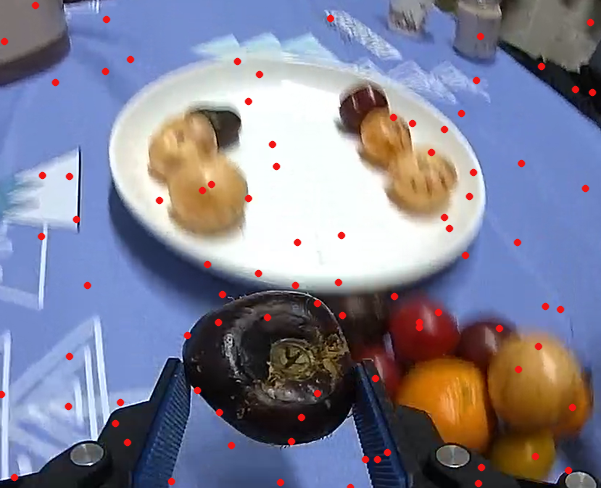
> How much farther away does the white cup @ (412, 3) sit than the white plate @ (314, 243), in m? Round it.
0.28 m
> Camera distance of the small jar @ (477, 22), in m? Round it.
0.52 m
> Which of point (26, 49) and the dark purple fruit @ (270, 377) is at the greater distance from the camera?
Point (26, 49)
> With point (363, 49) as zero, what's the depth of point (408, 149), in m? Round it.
-0.21 m
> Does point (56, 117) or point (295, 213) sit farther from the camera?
Point (56, 117)
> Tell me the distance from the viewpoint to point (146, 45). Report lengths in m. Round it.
0.47 m
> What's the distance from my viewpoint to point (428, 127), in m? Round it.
0.35 m
